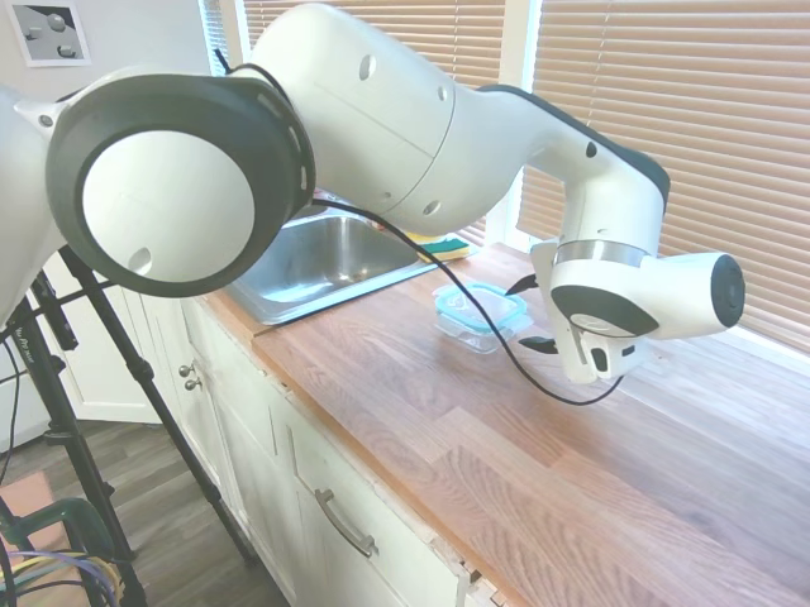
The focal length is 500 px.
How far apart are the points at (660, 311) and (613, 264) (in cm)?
6.4
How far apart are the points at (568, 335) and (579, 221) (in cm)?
21.6
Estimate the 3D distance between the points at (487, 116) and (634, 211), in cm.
21.4
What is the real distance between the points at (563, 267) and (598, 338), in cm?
14.5
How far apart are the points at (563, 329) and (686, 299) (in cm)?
21.6
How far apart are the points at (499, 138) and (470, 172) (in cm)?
3.8
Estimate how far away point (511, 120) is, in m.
0.35
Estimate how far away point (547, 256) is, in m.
0.65
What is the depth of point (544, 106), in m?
0.40
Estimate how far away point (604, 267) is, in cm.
45.2
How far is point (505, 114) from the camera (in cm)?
34.4
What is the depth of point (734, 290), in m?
0.46
